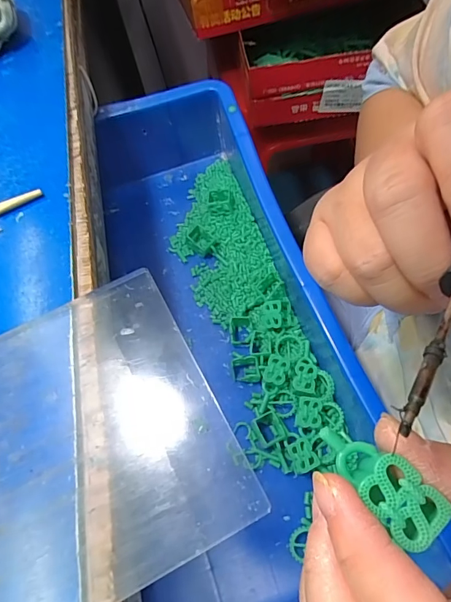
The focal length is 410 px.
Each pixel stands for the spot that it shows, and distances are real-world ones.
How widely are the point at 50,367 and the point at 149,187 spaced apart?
0.275m

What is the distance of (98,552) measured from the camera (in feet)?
0.540

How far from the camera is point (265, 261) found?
1.229ft

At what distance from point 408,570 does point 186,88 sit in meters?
0.389

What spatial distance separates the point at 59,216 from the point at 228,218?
18.1cm

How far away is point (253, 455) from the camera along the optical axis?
30.3 centimetres

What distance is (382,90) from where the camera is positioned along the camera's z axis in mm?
306

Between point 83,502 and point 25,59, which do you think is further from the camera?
point 25,59

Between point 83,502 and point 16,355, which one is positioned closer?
point 83,502

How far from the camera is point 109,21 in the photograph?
838mm

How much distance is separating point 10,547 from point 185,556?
71mm

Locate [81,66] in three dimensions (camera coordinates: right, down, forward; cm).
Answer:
(-11.2, -18.4, 35.4)

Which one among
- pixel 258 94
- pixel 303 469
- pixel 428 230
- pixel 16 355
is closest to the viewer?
pixel 428 230

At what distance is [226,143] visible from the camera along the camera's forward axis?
0.427 m

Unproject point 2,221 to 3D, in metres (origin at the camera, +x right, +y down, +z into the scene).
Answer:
(-0.128, -0.044, 0.253)

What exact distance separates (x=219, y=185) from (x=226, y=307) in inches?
5.24

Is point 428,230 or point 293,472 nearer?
point 428,230

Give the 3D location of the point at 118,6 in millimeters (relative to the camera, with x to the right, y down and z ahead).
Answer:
(-190, -532, 818)

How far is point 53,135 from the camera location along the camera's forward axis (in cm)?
28.4

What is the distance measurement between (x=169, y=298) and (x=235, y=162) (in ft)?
0.529

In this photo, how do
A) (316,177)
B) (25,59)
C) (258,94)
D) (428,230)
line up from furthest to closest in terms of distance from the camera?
(316,177) > (258,94) > (25,59) > (428,230)

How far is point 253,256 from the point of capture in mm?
378

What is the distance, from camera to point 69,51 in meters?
0.332
